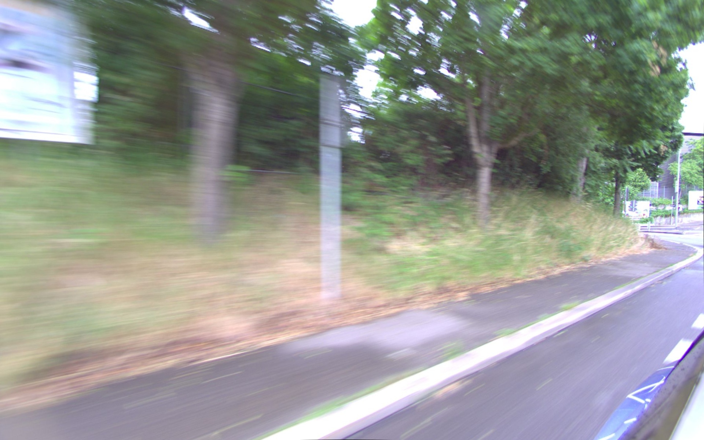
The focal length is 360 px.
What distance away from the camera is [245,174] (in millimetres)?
7020

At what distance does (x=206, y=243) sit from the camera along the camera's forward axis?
4992mm

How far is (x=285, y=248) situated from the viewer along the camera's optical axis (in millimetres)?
5626

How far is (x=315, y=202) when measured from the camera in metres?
7.21

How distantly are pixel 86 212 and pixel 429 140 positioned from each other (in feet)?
30.8

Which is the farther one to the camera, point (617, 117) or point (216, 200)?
point (617, 117)

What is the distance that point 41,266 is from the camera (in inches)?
142

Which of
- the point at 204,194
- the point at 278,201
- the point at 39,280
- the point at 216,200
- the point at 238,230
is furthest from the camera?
the point at 278,201

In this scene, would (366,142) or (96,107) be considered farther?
(366,142)

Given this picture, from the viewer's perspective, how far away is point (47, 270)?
141 inches

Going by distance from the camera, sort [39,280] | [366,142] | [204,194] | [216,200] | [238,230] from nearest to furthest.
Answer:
[39,280] → [204,194] → [238,230] → [216,200] → [366,142]

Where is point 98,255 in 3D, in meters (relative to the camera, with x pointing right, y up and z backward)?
(-2.84, -0.44, -4.16)

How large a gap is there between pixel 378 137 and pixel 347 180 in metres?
1.62

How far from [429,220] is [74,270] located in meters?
7.67

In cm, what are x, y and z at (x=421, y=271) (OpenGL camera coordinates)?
(143, -103, -700)

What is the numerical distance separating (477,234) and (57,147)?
8.40 m

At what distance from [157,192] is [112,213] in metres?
1.50

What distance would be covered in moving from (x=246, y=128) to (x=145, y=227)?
3.61 metres

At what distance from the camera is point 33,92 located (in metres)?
5.34

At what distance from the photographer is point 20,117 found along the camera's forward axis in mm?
5279

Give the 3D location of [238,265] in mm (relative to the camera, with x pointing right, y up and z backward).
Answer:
(-1471, -652, -4945)

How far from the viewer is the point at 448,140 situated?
466 inches

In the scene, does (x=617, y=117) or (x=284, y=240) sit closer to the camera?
(x=284, y=240)
